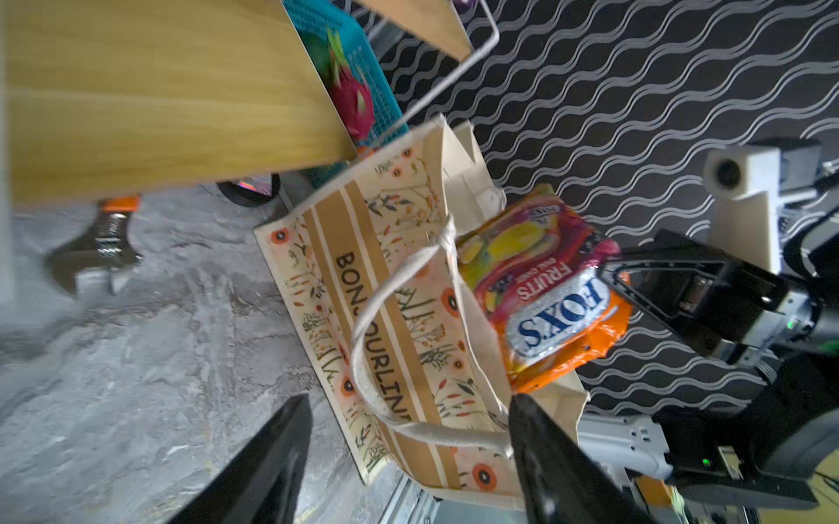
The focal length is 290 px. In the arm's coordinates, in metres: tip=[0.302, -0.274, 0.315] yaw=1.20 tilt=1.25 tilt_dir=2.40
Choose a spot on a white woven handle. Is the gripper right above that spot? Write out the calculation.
White woven handle: pixel (432, 433)
Going straight down, the gripper lands at: (151, 452)
Error right in the image ~ 0.167 m
Error up in the image ~ 0.011 m
Image right, in the arm's axes = (cos(yaw), sin(yaw)) = (cos(1.20), sin(1.20)) = (0.362, 0.932)
Image up, in the arm's axes = (-sin(yaw), cos(yaw)) = (-0.932, 0.362)
Move = error right * image right + error up * image up = 0.167 * (0.362, 0.932) + 0.011 * (-0.932, 0.362) = (0.050, 0.160) m
Target = tip + move = (0.302, -0.274) + (0.050, 0.160) = (0.352, -0.114) m
Length of the move = sqrt(0.050**2 + 0.160**2) = 0.168 m
Lined up (within 0.02 m)? 0.168 >= 0.02, so no
